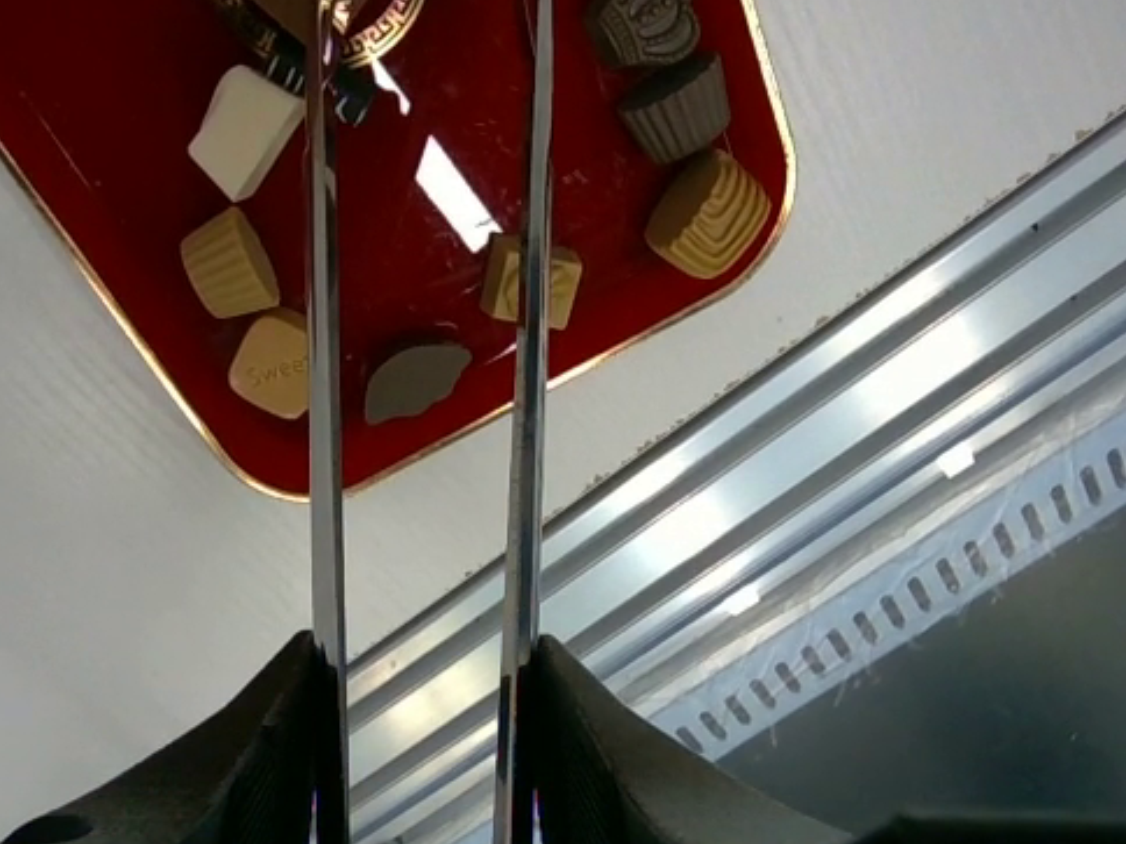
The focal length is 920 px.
Should someone behind the camera, looking the same way, grab the chocolate seen at [231, 261] with their right or left hand to avoid reaching across their body?
Answer:
Left.
If you cut the photo in half but wanted to keep the part of the red tray seen at [94, 122], which half would you keep, right or left?
Answer:
Left.
